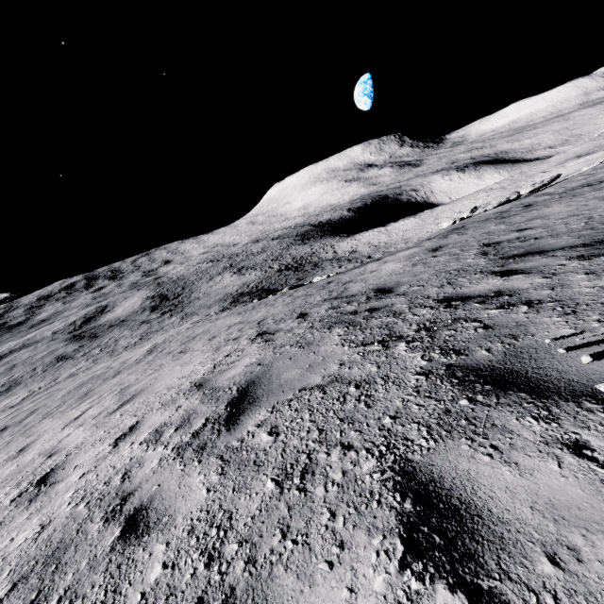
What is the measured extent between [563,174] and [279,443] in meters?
38.1

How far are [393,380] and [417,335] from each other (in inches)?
38.1

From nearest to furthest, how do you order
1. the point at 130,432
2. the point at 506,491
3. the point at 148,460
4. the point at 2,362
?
the point at 506,491 < the point at 148,460 < the point at 130,432 < the point at 2,362

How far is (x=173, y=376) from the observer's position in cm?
671

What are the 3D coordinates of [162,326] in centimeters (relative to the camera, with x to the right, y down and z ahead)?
(-1875, 324, 4069)

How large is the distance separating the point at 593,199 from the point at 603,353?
8343 millimetres

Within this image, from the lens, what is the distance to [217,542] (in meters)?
1.68

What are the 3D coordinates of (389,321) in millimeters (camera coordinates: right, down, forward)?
(1225, 272, 4238)

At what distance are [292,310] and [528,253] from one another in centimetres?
554

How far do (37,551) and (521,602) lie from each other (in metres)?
3.17

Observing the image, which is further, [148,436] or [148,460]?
[148,436]

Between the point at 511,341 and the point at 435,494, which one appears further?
the point at 511,341

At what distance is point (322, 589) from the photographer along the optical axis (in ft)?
4.09

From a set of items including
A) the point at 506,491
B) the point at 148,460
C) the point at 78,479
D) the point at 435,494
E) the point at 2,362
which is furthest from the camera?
the point at 2,362

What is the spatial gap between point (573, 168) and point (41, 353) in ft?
249

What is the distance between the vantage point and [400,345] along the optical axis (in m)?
3.27

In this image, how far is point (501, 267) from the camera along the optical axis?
4824mm

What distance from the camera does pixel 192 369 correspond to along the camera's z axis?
643 cm

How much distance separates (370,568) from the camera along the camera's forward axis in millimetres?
1251

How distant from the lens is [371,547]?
1.33 m

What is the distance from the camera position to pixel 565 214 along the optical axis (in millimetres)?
7250

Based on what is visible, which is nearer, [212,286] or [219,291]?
[219,291]

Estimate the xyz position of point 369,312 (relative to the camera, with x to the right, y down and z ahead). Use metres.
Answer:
(1.13, 0.18, 5.08)
